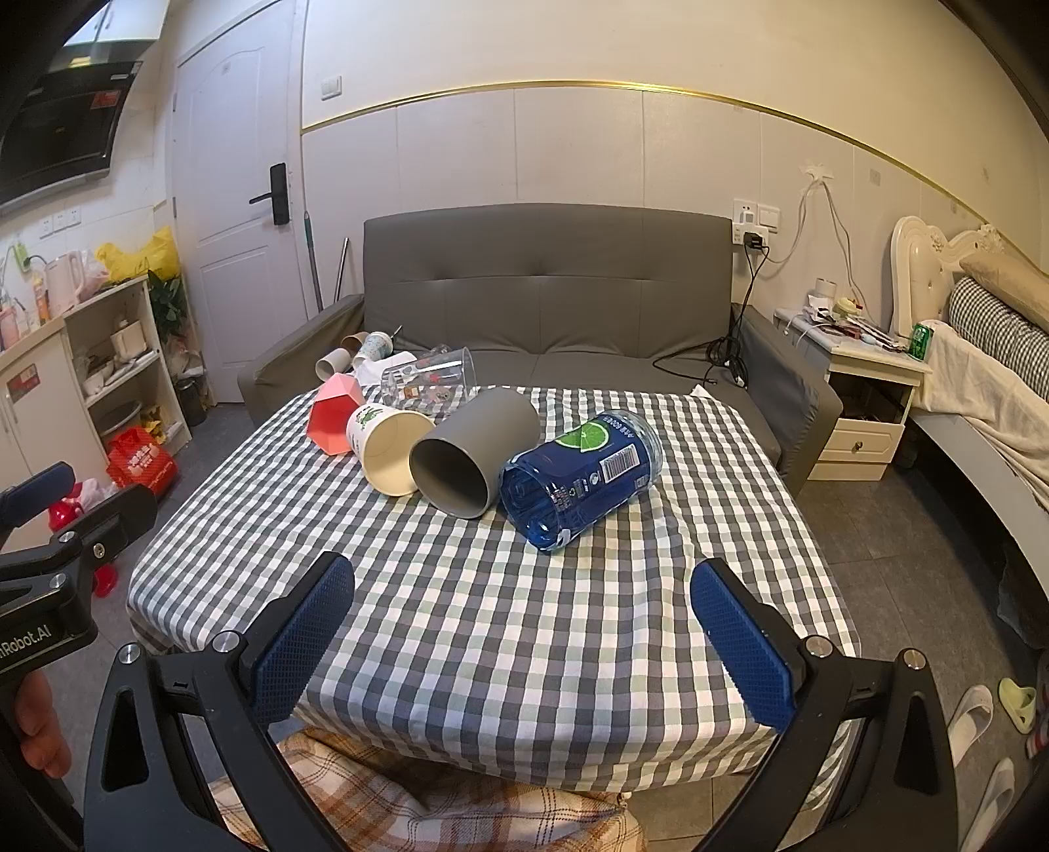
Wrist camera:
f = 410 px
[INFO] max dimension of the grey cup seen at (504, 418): 4.5 inches
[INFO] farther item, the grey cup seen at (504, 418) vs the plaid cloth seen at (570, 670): The grey cup
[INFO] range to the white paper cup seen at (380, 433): 11.7 inches
